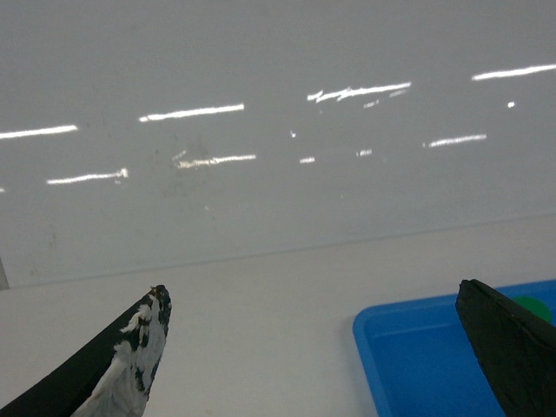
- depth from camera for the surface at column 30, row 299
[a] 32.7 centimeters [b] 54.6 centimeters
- [b]
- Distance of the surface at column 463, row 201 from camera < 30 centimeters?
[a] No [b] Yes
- [a]
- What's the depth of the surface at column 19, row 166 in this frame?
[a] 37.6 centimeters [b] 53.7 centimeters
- [b]
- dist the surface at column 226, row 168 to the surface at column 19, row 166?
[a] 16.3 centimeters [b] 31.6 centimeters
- [b]
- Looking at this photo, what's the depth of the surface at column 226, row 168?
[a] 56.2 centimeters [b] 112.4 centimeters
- [a]
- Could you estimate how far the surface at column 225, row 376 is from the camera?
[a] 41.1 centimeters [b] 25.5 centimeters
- [a]
